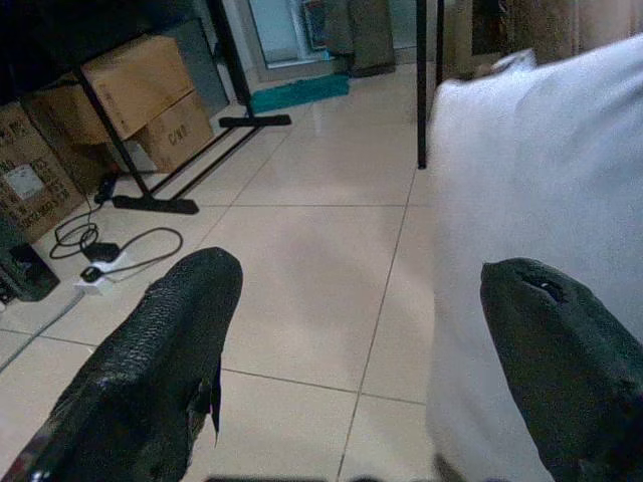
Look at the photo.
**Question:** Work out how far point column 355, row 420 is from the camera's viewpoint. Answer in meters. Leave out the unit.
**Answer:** 0.667

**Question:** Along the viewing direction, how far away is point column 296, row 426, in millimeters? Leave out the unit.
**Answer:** 678

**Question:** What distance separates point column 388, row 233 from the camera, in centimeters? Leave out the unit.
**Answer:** 99.5

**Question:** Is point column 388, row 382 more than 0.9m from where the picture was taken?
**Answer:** no

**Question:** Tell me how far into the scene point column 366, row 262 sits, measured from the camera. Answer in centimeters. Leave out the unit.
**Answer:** 93.3

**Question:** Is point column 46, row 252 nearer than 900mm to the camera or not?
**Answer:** no

